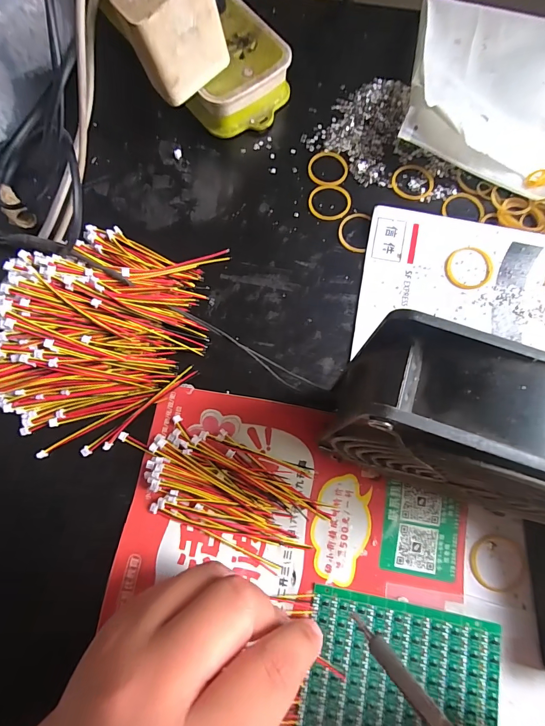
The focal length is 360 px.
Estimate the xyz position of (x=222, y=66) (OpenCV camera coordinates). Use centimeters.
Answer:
(-3.4, -20.2, 24.4)

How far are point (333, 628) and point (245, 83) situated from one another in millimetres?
350

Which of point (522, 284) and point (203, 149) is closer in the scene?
point (522, 284)

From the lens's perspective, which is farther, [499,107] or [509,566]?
[499,107]

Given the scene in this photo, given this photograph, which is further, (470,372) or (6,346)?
(6,346)

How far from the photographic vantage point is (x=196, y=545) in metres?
0.207

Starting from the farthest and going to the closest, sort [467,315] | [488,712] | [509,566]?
[467,315], [509,566], [488,712]

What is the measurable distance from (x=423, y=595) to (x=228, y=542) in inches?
4.56

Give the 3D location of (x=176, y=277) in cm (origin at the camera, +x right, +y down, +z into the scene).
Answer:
(-6.6, -5.9, 24.6)

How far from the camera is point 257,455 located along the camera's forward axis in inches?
8.53

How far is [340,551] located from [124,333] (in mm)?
185

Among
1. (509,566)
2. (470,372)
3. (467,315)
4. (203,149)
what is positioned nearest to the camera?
(470,372)

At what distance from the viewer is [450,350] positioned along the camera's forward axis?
128 mm

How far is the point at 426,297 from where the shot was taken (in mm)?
249

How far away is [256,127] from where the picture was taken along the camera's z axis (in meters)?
0.278

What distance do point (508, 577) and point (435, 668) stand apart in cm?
6.6

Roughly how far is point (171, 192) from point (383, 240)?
159mm

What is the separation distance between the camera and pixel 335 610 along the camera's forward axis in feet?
0.652

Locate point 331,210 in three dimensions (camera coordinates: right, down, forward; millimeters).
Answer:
(43, -112, 264)

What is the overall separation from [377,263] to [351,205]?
51mm

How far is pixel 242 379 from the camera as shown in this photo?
23.7 centimetres

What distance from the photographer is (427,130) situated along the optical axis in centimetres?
25.3

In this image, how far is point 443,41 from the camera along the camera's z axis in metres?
0.283
